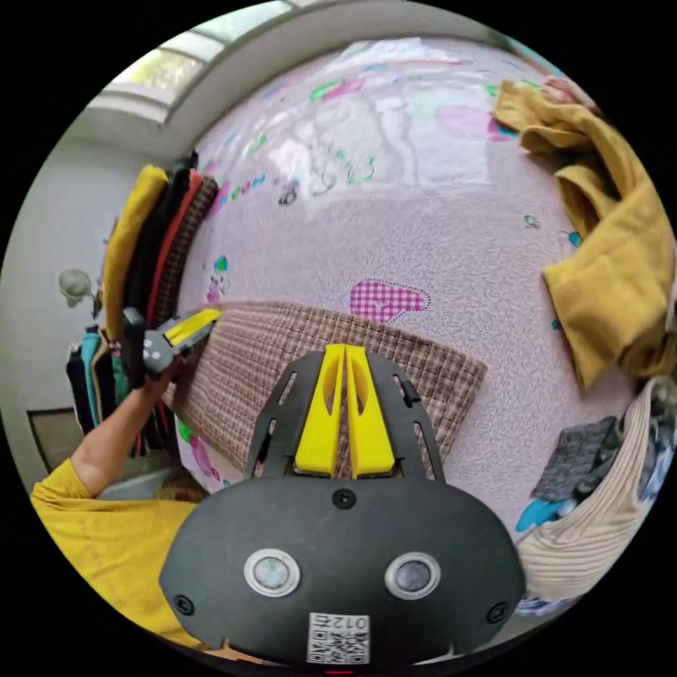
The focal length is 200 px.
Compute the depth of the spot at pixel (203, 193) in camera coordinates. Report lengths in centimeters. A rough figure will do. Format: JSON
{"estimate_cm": 43}
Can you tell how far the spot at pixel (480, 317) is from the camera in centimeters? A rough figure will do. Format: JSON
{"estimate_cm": 20}
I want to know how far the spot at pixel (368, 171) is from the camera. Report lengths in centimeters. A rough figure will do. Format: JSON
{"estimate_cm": 25}
